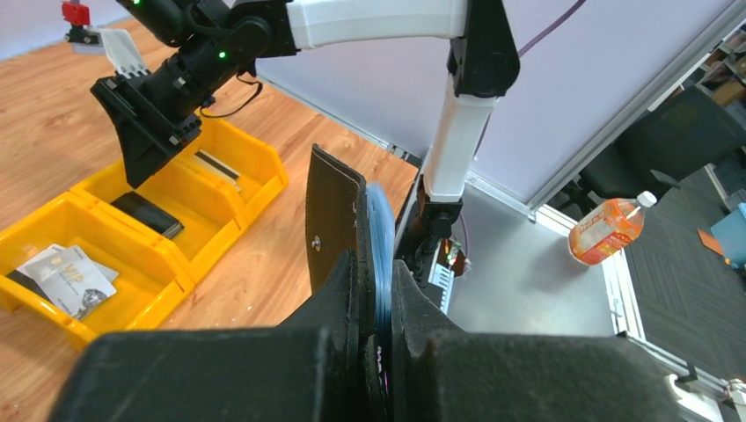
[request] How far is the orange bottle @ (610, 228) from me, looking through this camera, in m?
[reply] About 0.805 m
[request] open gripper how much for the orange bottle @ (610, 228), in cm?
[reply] About 9.8 cm
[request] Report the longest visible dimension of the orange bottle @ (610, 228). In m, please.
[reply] About 0.206 m
